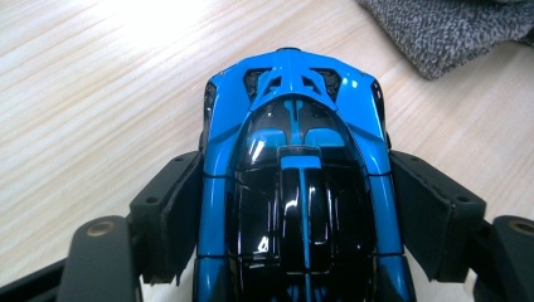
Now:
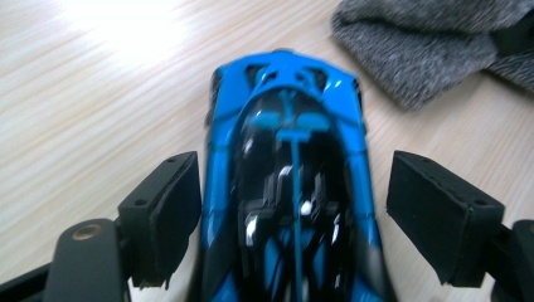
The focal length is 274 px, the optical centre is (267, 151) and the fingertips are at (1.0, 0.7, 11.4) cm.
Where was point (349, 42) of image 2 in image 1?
[372, 2]
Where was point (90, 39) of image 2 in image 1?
[95, 13]
